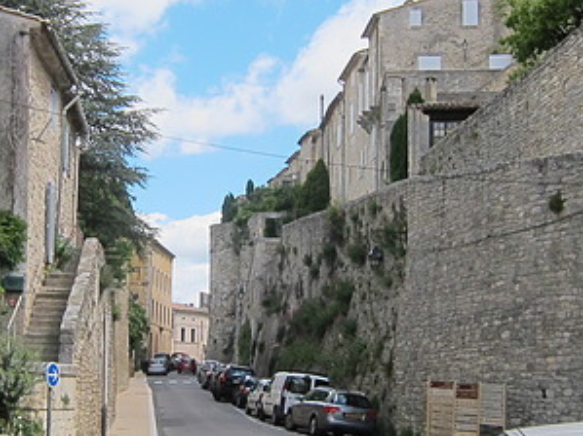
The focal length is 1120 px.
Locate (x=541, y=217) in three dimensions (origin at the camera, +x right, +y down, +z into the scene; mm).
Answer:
(5734, -17, 26080)

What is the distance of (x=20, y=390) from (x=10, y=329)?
4.97 meters

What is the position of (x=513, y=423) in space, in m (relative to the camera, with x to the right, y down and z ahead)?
(5.07, 4.71, 25.79)

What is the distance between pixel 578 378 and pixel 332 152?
164 ft

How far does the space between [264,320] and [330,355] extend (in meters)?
16.5

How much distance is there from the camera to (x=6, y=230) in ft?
81.5

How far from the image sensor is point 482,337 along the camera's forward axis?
2774 centimetres

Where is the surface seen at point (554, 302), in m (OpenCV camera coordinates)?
(5.88, 1.90, 25.32)

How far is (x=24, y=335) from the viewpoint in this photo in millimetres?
25113

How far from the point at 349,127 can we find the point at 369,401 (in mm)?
35561

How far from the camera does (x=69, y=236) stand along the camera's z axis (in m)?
33.3

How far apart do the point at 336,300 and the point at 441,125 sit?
501 inches

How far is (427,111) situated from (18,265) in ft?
91.4

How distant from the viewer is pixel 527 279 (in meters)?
26.4

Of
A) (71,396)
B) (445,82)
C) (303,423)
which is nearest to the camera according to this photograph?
(71,396)

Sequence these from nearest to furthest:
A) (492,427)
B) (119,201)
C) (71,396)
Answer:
(71,396) < (492,427) < (119,201)

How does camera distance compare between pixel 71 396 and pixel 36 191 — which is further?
pixel 36 191

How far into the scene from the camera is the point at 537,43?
39.6 metres

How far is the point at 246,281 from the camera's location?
71266 mm

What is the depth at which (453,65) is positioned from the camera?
195 ft

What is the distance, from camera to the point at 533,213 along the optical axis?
26.4m

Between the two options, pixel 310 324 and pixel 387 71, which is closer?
pixel 310 324

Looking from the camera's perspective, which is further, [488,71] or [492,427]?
[488,71]
